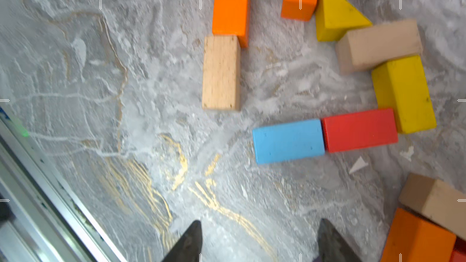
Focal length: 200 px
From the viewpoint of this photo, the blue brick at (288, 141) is 16.5 cm away.
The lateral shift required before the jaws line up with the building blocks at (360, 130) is 8.0 cm right.
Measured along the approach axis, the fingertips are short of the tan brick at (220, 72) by 10.5 cm.
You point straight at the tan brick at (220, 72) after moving 3.6 cm left and 4.4 cm up.
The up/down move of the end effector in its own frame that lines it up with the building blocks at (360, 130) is 0.5 cm up.
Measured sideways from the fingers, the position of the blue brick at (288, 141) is 2.1 cm right.
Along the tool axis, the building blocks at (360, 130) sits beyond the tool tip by 8.2 cm.
